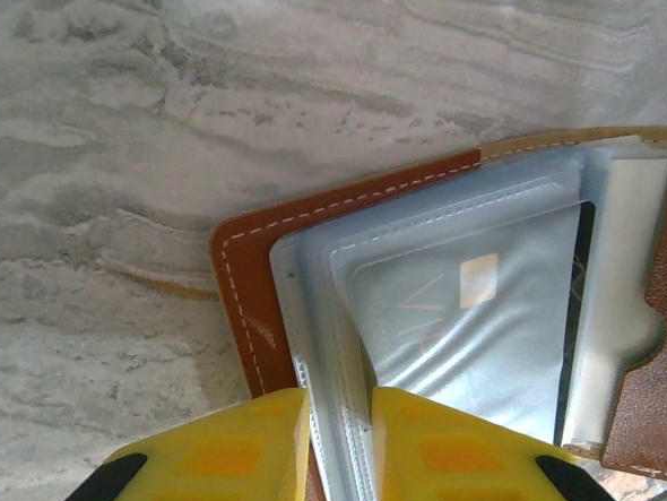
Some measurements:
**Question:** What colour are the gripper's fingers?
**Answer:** The gripper's fingers are yellow with orange patches.

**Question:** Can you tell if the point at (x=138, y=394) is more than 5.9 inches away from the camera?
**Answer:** No

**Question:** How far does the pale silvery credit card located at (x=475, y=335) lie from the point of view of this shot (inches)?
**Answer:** The depth is 4 inches.

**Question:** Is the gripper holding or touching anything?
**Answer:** The gripper's fingertips are over the clear plastic sleeves of the open wallet, but it isn't clear whether they are touching or gripping them.

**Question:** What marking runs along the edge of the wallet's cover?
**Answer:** A dashed line of pale stitching

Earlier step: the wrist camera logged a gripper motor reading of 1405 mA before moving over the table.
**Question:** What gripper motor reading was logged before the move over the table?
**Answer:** The logged gripper motor reading was 1405 mA.

